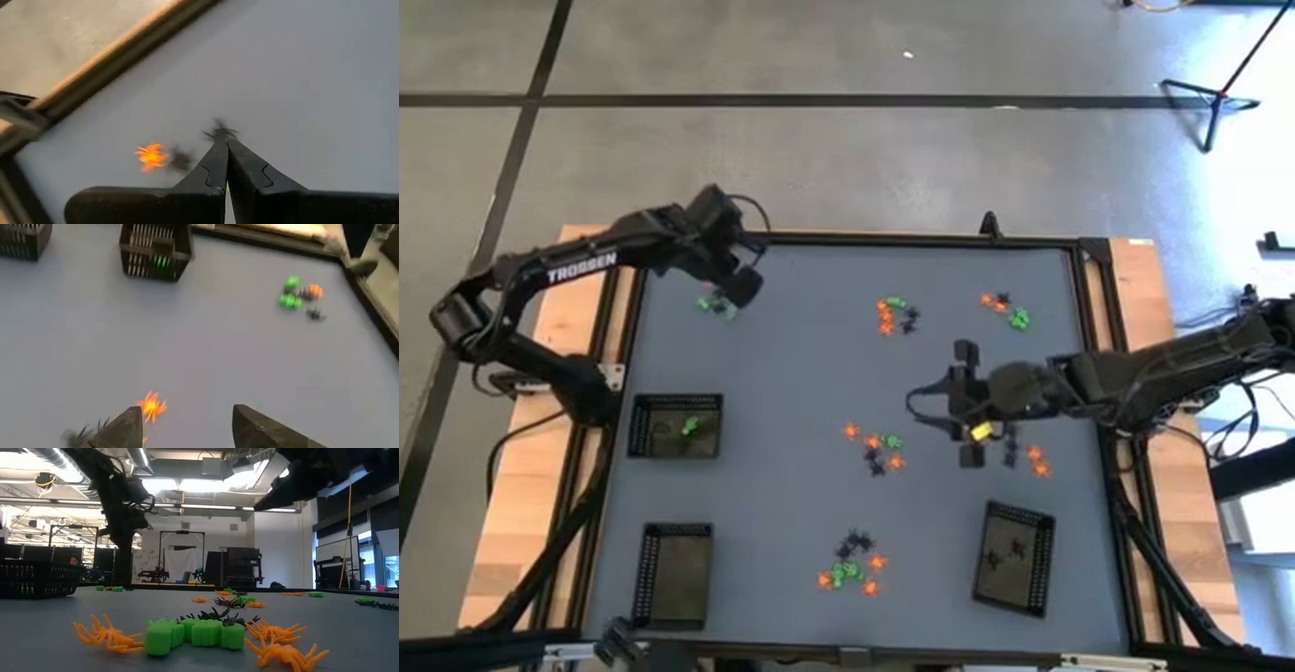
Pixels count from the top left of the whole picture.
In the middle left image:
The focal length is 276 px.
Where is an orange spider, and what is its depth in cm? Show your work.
Position in the image: (153, 407)
Edge pixels: (143, 400), (158, 415)
Apparent span = sqrt((158 - 143)^2 + (415 - 400)^2) = 21 px
Physical span: about 2.3 cm
Depth = focal length * physical span / apparent span = 276 * 2.3 / 21 = 30.2 cm
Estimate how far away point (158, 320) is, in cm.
37.8
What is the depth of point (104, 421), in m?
0.274
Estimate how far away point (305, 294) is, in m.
0.483
